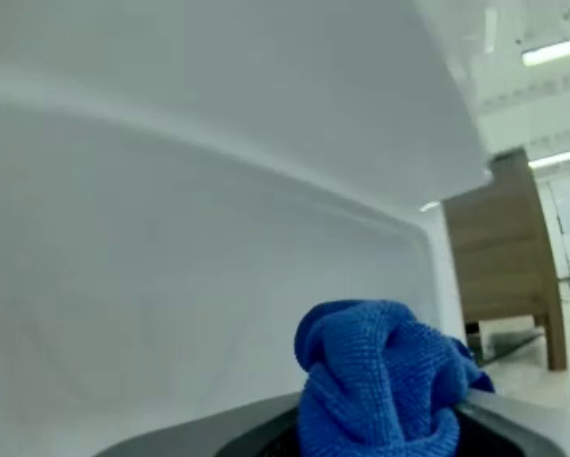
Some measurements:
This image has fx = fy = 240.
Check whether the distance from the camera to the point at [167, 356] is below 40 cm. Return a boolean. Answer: True
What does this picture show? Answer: A gripper holds a bunched-up textured fabric beside a large smooth white surface, with a brown wooden piece of furniture and ceiling lights in the background.
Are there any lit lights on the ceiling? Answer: Yes, there are bright lights on the ceiling.
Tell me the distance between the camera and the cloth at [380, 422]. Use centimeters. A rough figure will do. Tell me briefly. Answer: Its depth is about 5 cm.
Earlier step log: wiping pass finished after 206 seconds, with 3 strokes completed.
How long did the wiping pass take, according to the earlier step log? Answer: 206 seconds
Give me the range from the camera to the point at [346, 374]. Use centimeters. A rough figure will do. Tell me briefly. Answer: Close to 7 cm.
